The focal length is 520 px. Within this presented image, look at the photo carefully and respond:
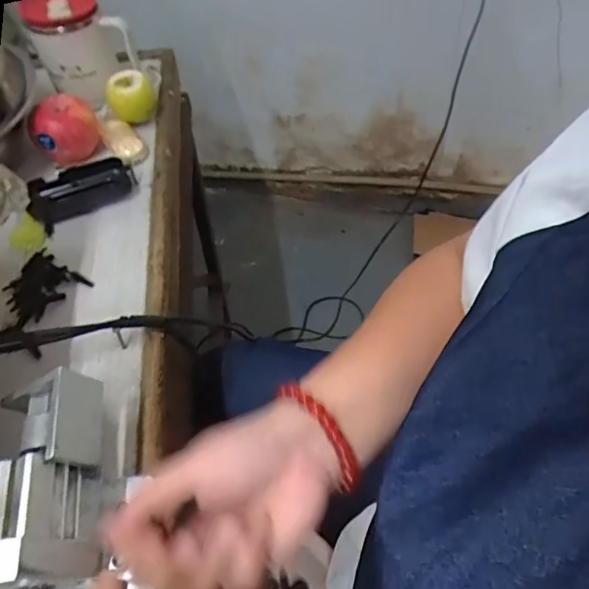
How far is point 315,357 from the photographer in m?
0.63

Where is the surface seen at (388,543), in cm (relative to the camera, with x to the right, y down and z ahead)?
(4.5, 11.9, 24.9)

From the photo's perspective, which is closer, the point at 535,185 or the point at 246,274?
the point at 535,185

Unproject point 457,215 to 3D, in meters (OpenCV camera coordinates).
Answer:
(0.462, -0.224, 1.469)

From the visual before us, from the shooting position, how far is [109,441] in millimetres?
410

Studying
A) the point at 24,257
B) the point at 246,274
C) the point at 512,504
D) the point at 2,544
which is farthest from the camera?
the point at 246,274

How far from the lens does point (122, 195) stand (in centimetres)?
57.1

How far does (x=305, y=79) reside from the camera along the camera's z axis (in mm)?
1115

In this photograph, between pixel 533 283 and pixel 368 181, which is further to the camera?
pixel 368 181

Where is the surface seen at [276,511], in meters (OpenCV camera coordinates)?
(-0.010, 0.121, 0.290)

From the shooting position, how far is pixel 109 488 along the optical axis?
0.36 meters

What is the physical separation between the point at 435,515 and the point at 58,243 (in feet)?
1.49

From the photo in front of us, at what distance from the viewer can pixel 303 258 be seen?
1.49 m

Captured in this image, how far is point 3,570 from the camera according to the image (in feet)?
0.88

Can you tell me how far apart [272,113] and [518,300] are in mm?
1167

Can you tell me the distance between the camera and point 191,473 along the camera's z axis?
0.924 feet

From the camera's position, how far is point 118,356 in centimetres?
45.5

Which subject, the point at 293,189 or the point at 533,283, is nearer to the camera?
the point at 533,283

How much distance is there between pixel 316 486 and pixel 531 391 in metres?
0.14

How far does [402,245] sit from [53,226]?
3.020 ft

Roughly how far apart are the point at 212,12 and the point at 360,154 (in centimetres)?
50.7

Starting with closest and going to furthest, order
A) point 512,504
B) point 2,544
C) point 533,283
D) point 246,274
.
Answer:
point 512,504 < point 533,283 < point 2,544 < point 246,274

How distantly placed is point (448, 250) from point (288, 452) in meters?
0.20
